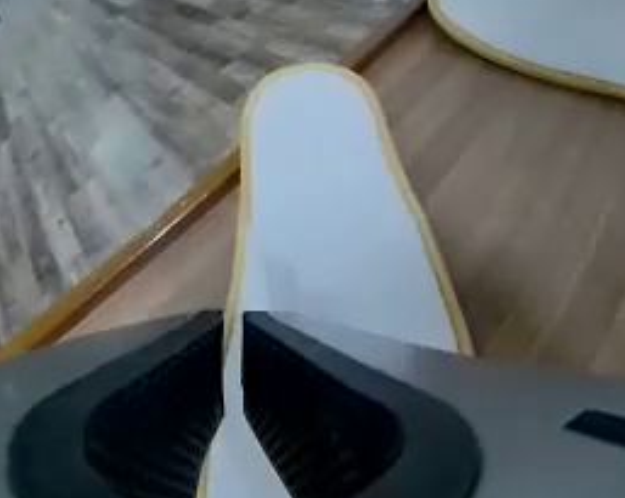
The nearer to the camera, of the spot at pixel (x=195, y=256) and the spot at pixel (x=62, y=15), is the spot at pixel (x=195, y=256).
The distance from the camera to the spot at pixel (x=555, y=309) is 15.6 cm.
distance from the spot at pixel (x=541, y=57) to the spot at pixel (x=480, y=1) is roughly 6.7 cm
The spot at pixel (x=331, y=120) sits 19.1 cm from the camera.
